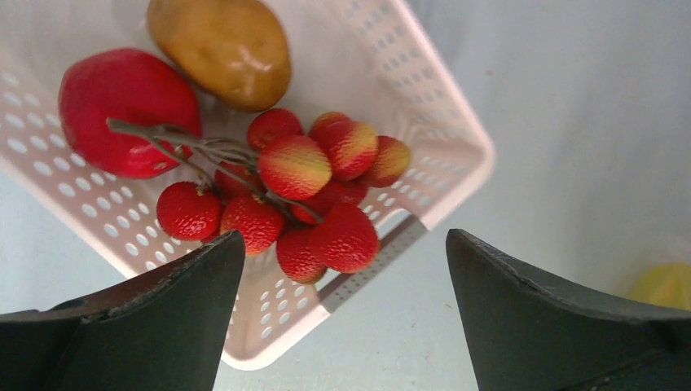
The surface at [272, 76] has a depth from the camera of 21.6 centimeters.
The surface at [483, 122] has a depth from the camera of 30.3 centimeters.
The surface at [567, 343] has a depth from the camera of 6.8 centimeters.
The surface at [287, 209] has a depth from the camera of 21.6 centimeters.
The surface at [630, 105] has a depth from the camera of 33.0 centimeters.
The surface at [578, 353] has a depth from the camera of 6.5 centimeters.
